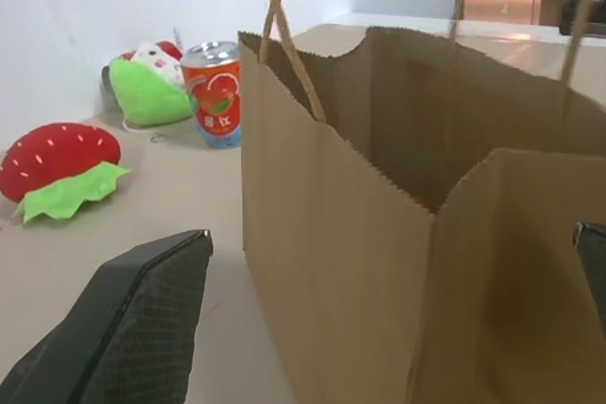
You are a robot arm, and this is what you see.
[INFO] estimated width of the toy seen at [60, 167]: 4 inches.
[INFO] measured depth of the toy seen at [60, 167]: 16 inches.
